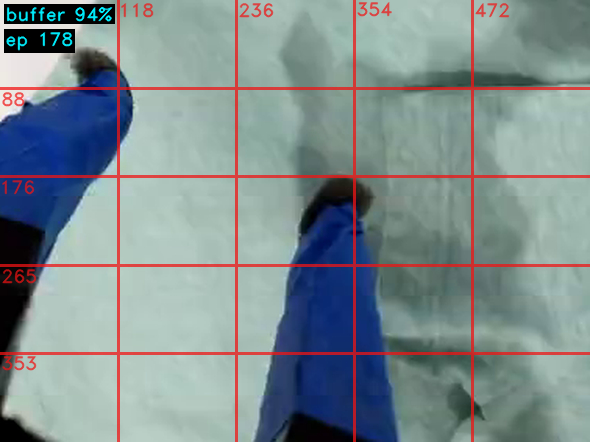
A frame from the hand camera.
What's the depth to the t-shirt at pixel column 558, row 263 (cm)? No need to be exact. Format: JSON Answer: {"value_cm": 23}
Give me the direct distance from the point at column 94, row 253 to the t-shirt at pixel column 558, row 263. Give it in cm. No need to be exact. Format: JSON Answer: {"value_cm": 19}
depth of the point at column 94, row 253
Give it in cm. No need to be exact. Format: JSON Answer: {"value_cm": 33}
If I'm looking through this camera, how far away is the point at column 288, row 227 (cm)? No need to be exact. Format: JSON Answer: {"value_cm": 28}
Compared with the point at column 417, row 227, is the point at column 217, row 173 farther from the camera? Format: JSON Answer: {"value": true}
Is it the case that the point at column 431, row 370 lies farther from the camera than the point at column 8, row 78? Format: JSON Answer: {"value": false}
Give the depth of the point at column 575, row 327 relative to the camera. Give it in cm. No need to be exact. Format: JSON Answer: {"value_cm": 22}
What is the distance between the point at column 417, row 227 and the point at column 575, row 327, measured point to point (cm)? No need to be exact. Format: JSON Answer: {"value_cm": 6}
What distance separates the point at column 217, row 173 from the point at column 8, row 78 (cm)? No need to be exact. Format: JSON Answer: {"value_cm": 12}
